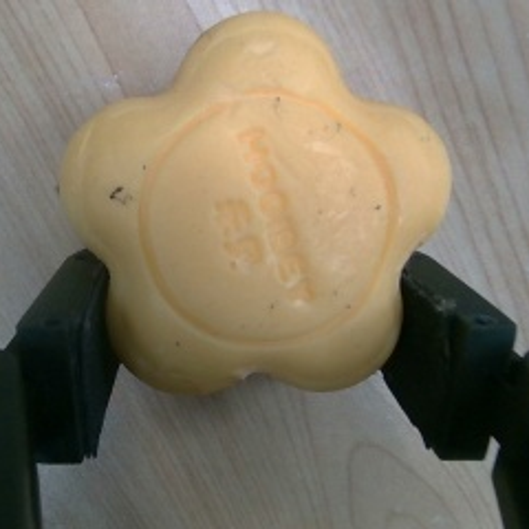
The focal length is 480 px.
Query: What's the distance from my viewpoint to the soap? Report lengths in mm. Reply in plain English.
Result: Roughly 62 mm.
Query: Let me know whether the soap exceeds 27 mm in width.
Result: Yes.
